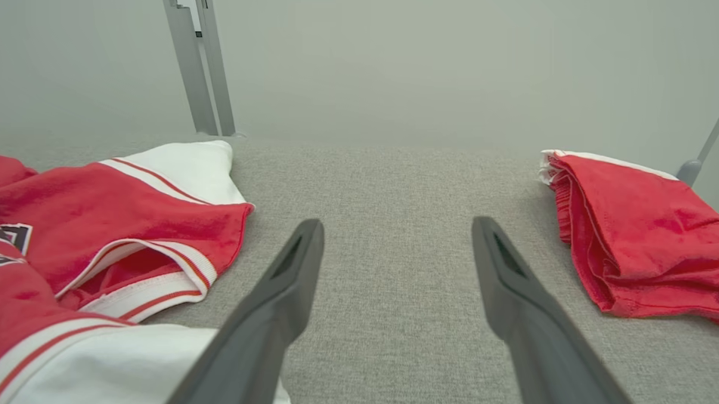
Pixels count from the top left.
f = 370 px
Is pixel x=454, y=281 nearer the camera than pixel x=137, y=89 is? yep
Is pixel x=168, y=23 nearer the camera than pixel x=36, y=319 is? nope
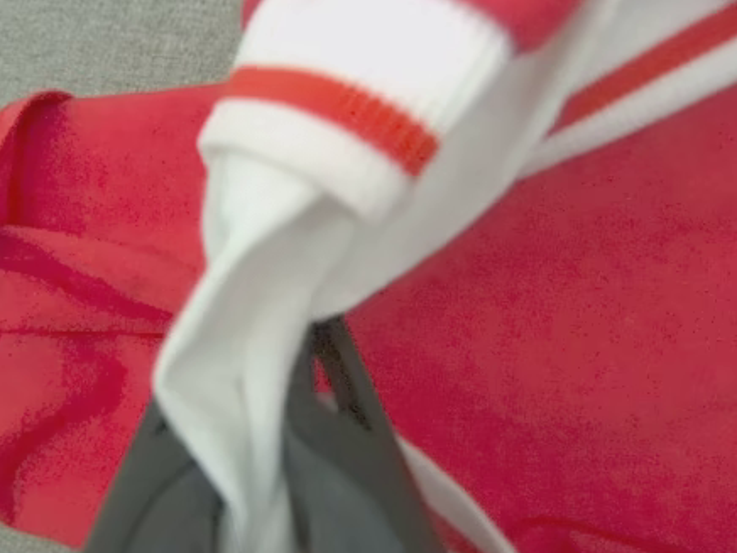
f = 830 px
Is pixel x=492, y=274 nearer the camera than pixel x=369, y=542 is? nope
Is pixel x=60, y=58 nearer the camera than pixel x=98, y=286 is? nope
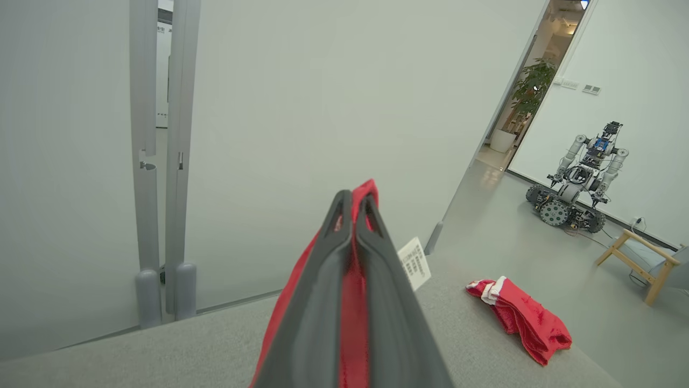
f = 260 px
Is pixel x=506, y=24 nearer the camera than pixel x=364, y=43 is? nope
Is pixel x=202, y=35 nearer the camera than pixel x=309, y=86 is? yep
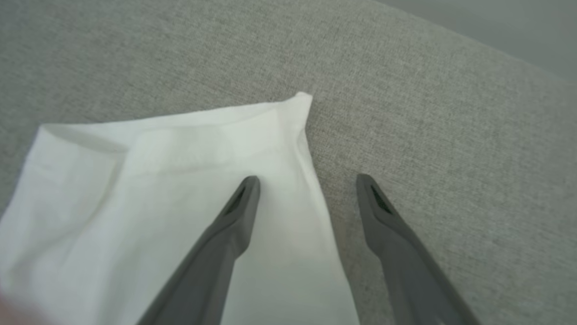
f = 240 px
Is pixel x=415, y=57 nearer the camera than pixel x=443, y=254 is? nope
